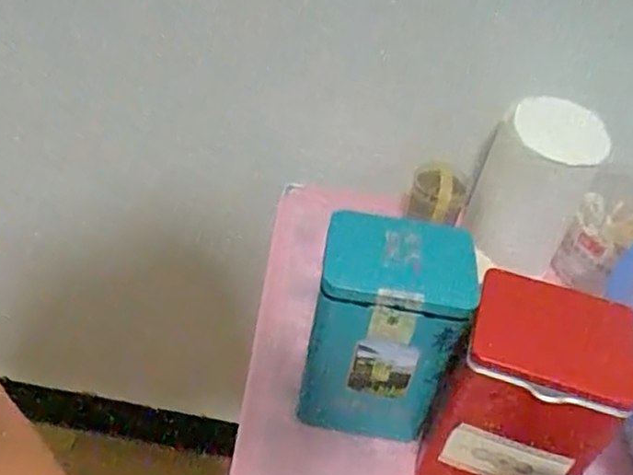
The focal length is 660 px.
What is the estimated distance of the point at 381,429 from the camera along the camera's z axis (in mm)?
440

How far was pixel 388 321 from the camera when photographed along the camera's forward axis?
36.6cm

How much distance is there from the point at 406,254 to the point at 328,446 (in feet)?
0.507

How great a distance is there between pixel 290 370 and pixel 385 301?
15.4 centimetres

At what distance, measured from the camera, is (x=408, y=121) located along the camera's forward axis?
62.7cm

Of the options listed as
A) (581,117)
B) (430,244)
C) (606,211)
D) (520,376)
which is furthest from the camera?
(606,211)

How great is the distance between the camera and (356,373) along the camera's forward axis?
0.401m

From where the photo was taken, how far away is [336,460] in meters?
0.434

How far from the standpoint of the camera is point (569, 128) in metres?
0.543

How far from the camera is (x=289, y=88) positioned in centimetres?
62.9

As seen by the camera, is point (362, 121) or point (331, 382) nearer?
point (331, 382)

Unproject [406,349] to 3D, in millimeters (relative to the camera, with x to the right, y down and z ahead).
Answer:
(51, 64, 379)

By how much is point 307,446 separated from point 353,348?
3.82 inches

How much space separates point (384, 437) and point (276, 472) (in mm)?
78

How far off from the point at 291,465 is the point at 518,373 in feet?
0.559

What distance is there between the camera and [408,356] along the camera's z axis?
0.382 m

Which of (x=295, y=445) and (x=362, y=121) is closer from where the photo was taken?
(x=295, y=445)

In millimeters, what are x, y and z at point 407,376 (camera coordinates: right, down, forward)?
(54, 83, 394)

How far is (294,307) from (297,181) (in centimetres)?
15.8

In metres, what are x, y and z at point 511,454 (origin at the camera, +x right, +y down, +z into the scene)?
(0.109, 0.122, 0.373)

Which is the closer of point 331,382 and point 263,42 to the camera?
point 331,382

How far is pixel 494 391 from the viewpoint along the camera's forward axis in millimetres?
394

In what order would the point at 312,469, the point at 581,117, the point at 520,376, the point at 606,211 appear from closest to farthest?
the point at 520,376, the point at 312,469, the point at 581,117, the point at 606,211
